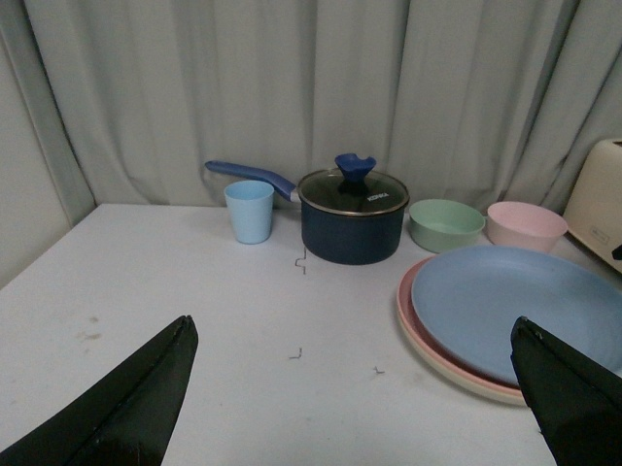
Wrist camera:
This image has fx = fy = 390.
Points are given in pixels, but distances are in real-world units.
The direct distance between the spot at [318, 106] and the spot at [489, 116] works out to 27cm.
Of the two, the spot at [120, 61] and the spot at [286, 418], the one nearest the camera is the spot at [286, 418].
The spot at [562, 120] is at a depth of 60cm.
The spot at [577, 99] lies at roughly 58cm from the camera.
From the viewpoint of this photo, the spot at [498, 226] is 62cm away.
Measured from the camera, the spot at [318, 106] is 59cm away.
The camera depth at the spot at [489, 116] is 61cm.
